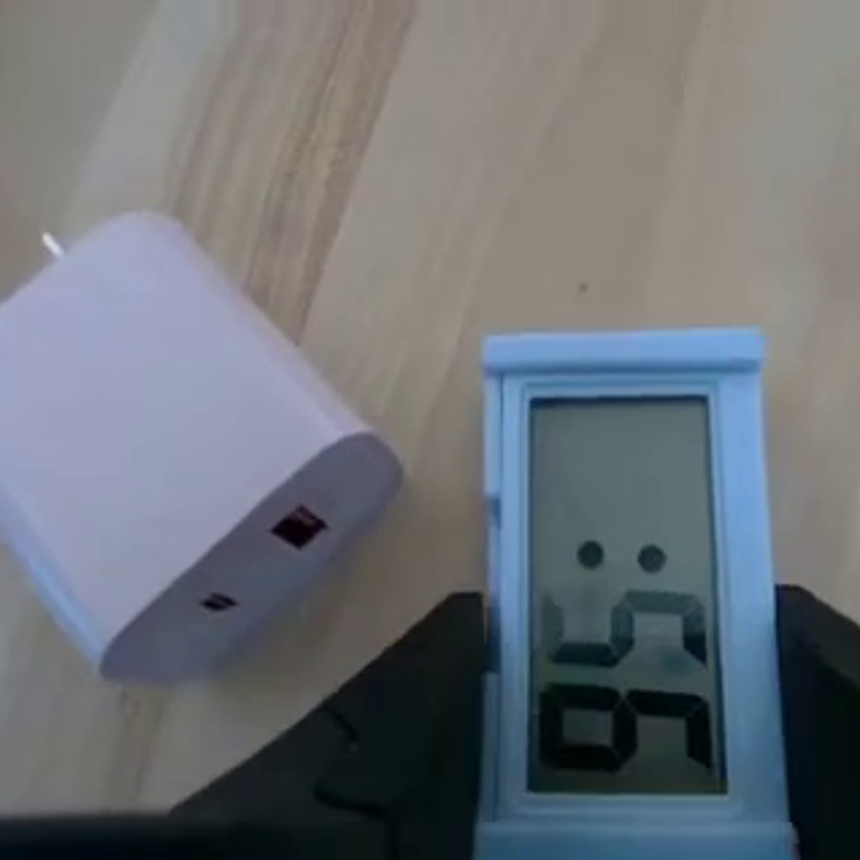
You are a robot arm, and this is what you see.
**Question:** quick one: does the small whitish charger move right or left to get to the small lavender-framed LCD clock?
**Answer:** right

**Question:** To bring the small whitish charger over to the small lavender-framed LCD clock, does the robot need to move it down or up in the image?
**Answer:** down

**Question:** Quick check: is the small whitish charger more than 4 inches wide?
**Answer:** no

